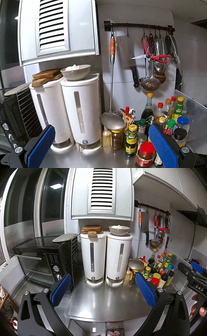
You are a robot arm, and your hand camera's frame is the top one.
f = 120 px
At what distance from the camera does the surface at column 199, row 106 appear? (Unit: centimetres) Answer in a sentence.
The distance from the camera to the surface at column 199, row 106 is 40.2 centimetres.
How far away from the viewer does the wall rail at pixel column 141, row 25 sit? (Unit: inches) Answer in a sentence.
The wall rail at pixel column 141, row 25 is at a depth of 20.8 inches.
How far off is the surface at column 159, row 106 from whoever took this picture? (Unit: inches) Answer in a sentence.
The surface at column 159, row 106 is at a depth of 22.1 inches.
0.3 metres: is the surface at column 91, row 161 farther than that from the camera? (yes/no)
yes
